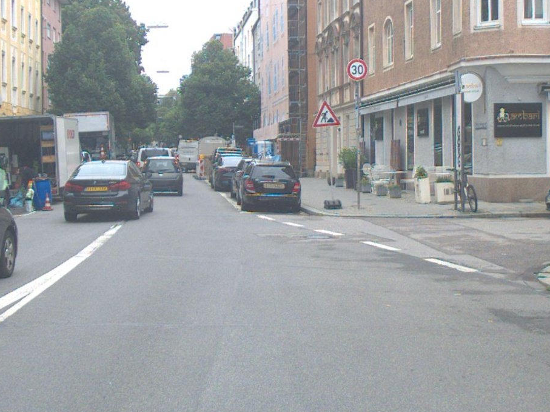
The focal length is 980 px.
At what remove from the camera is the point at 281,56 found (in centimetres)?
6684

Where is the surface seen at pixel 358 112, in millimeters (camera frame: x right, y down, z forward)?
(4029, -4319, 47542)

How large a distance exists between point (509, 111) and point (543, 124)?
1.04 m

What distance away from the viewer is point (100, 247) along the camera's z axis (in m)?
17.3

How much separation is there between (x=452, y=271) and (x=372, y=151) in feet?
99.9

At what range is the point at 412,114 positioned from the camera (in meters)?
37.1

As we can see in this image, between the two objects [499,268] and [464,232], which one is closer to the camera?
[499,268]

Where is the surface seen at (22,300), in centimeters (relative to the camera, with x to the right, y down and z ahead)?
(-280, 99, 1083)

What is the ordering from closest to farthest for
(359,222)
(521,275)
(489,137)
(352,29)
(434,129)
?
(521,275) < (359,222) < (489,137) < (434,129) < (352,29)

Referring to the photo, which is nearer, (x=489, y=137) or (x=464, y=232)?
(x=464, y=232)

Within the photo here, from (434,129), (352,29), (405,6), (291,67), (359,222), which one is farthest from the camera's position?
(291,67)

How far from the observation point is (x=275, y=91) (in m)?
72.0

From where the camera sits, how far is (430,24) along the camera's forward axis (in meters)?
33.4

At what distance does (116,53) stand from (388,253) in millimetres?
59935

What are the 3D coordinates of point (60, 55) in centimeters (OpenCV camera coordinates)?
(-1607, -1075, 7252)

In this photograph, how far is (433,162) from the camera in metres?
33.8

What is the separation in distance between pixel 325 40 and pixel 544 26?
2961 cm

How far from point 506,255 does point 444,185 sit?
13.2 meters

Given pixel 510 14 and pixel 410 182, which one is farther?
pixel 410 182

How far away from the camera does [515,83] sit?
90.6ft

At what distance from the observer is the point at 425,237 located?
737 inches

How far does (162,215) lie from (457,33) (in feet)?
33.8

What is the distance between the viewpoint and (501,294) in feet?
37.5
